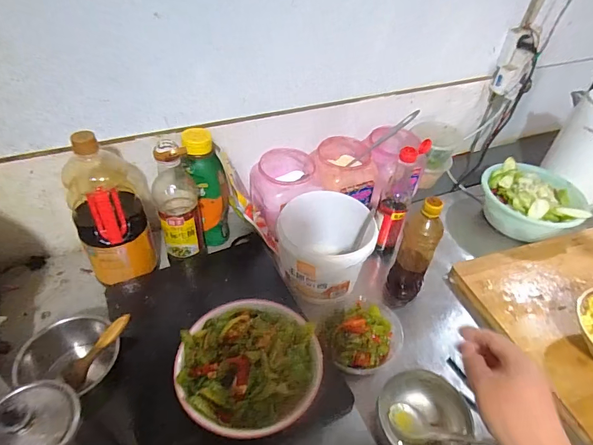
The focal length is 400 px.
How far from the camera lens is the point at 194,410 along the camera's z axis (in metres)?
0.493

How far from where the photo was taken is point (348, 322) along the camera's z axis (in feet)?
2.159

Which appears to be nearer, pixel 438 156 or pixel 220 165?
pixel 220 165

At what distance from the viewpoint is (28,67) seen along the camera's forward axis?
1.996 feet

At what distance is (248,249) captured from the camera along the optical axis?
31.12 inches

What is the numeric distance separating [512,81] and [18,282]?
1144 mm

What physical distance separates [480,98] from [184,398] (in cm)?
99.1

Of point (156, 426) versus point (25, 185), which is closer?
point (156, 426)

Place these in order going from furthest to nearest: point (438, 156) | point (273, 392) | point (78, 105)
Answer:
point (438, 156), point (78, 105), point (273, 392)

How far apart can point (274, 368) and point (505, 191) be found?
0.676 m

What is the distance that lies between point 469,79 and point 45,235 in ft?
3.278

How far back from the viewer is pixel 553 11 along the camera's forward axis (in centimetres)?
92.0

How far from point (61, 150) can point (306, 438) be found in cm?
61.0

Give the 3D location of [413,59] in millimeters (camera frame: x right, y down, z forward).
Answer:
(265, -369, 901)

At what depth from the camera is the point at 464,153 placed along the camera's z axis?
110.5cm

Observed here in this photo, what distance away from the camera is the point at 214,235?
0.812 meters

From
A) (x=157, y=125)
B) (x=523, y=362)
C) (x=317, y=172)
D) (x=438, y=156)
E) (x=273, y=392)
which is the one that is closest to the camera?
(x=523, y=362)

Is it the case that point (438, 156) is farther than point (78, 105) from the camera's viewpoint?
Yes

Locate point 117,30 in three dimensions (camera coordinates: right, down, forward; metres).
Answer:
(-0.281, -0.301, 0.623)

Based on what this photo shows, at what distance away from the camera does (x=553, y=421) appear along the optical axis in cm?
33.4

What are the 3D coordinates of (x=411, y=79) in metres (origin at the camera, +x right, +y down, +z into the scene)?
(0.267, -0.330, 0.921)

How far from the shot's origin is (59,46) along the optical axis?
1.993 feet

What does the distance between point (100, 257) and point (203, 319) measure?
22.2 centimetres
